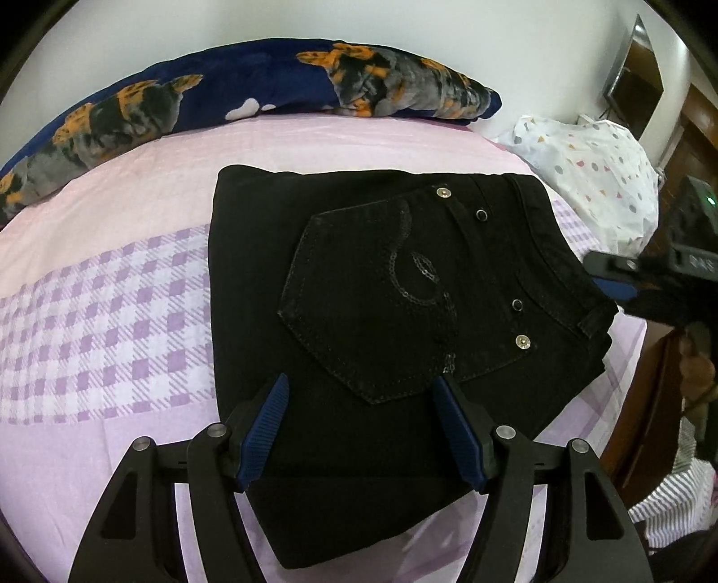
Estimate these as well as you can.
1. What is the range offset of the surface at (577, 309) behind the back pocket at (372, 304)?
approx. 2.1 centimeters
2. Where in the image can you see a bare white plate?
not found
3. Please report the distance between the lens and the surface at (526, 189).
approx. 17.5 centimeters
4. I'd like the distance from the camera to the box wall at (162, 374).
not in view
